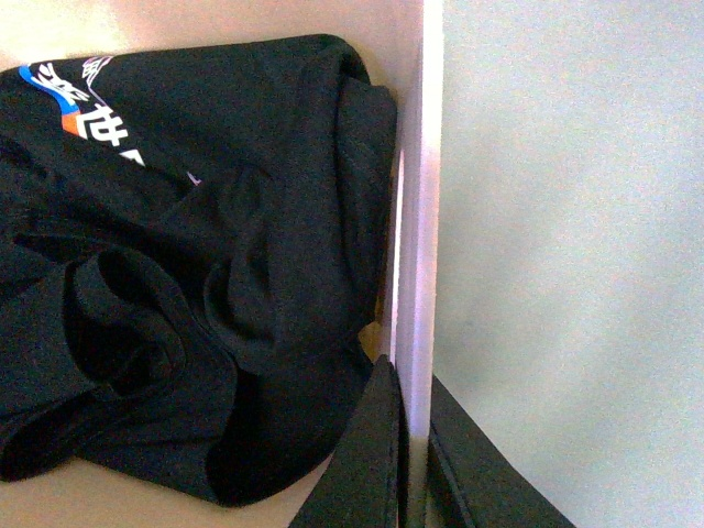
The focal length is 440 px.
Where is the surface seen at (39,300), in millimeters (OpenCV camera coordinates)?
(-169, 17, 234)

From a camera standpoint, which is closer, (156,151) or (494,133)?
(156,151)

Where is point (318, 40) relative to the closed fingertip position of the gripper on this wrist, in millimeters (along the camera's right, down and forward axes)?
(-22, -118, 81)

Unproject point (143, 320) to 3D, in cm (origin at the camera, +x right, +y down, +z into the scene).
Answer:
(-12.0, 2.9, 25.0)

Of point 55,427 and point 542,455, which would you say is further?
point 542,455

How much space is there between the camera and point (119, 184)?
25.8 centimetres

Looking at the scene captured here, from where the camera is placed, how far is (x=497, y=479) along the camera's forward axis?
0.065 m

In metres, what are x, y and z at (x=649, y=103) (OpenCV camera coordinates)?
(0.234, -0.130, 0.341)

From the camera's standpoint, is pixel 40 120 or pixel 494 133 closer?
pixel 40 120

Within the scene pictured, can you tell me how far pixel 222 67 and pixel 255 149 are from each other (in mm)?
40

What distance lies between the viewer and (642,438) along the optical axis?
12.67 inches

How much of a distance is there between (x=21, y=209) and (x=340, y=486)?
11.72 inches

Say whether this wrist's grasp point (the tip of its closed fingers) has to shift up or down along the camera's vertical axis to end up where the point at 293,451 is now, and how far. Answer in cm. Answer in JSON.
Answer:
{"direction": "down", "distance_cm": 7.7}

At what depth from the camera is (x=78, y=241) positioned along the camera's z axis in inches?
9.98

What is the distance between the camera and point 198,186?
248 millimetres

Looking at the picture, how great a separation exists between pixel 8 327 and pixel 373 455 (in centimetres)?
25.4

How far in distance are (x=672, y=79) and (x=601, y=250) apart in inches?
5.81

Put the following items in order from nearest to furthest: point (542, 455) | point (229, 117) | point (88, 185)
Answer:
1. point (229, 117)
2. point (88, 185)
3. point (542, 455)

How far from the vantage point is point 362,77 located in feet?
0.574

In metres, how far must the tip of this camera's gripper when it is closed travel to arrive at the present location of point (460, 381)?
0.253

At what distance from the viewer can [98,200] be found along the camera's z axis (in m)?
0.260

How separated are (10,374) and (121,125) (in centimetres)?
15.0

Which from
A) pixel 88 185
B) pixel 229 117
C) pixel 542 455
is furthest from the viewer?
pixel 542 455

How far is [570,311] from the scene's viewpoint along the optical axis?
33.3cm

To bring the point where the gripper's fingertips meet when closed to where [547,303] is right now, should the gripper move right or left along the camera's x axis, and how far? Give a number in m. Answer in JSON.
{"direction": "right", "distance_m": 0.142}

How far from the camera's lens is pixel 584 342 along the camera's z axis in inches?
13.02

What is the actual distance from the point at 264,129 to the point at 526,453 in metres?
0.294
